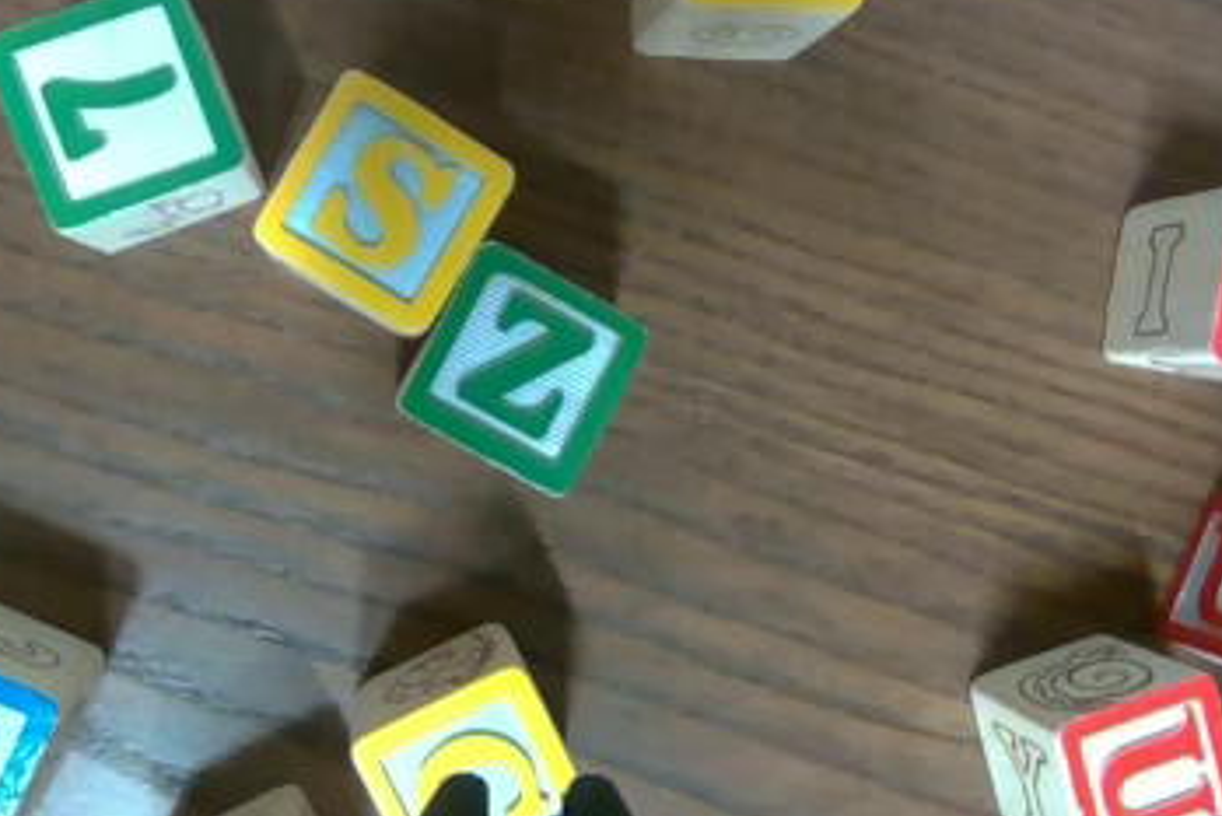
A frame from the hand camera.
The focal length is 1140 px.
breadth of the yellow block seen at 386,197 - 0.03 m
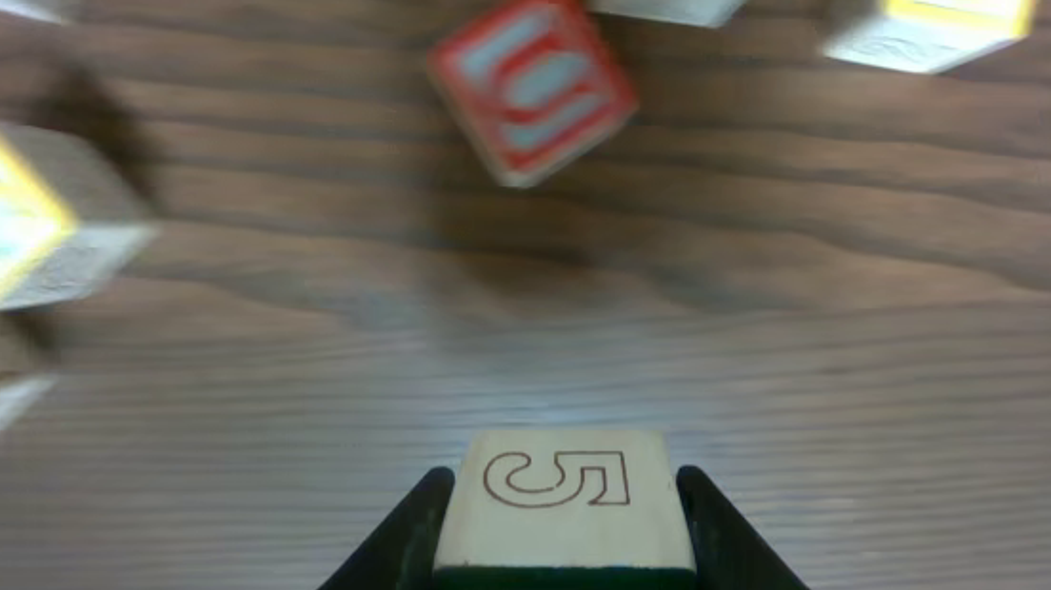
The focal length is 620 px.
breadth of the block seen at 524,73 - 0.03 m
